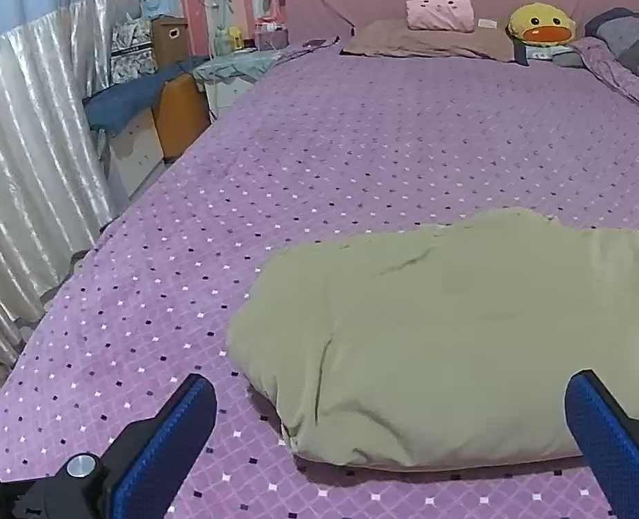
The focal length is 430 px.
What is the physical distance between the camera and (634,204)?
25.27 inches

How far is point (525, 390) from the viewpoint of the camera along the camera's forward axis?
315 millimetres

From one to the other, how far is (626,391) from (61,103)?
1813 millimetres

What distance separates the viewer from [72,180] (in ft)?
4.822

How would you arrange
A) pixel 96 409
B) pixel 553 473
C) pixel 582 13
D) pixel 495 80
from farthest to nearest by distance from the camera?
pixel 582 13 > pixel 495 80 > pixel 96 409 > pixel 553 473

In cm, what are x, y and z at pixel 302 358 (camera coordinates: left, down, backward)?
(1.5, 8.5, -35.9)

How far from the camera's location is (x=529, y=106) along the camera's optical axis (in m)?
1.024

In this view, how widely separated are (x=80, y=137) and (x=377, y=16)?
1.403m

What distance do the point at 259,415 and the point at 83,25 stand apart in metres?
2.051

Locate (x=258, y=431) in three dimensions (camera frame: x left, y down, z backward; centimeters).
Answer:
(6.9, 18.2, -42.6)

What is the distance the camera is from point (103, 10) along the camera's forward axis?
5.547ft

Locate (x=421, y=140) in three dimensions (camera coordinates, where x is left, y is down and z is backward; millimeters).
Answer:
(-222, -267, -905)

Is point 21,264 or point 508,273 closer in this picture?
point 508,273

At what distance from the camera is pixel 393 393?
0.333 m

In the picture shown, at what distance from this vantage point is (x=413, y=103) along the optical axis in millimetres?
1092

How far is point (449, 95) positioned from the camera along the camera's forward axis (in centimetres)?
111.7

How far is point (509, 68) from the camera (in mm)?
1321

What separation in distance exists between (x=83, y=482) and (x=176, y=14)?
254.4cm

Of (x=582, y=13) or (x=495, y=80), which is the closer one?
(x=495, y=80)

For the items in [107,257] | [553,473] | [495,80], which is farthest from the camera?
[495,80]

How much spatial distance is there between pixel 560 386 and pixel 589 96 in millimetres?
1200

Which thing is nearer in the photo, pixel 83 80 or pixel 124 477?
pixel 124 477

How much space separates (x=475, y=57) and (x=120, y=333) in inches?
60.64
